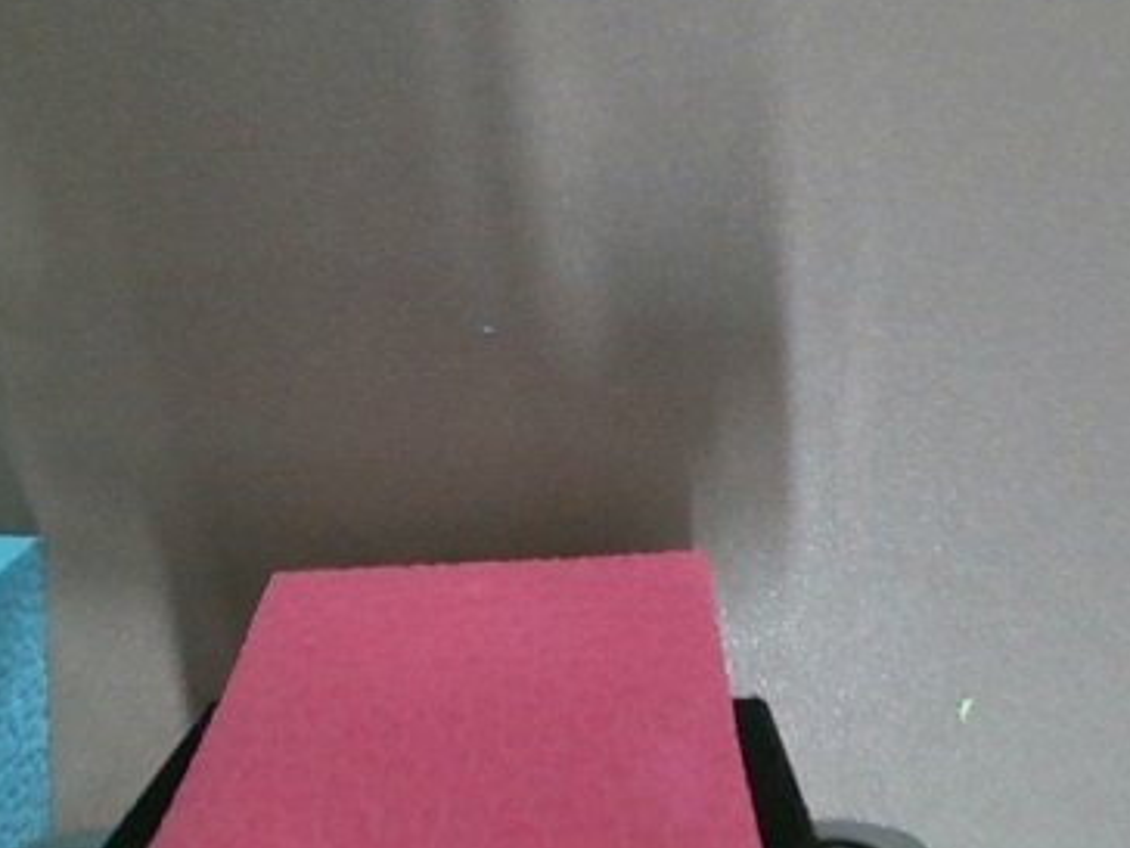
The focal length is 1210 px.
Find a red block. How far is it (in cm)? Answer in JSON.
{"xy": [457, 827], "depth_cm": 11.3}
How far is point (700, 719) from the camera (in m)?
0.128
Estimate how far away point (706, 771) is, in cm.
12.0
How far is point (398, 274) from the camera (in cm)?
16.9
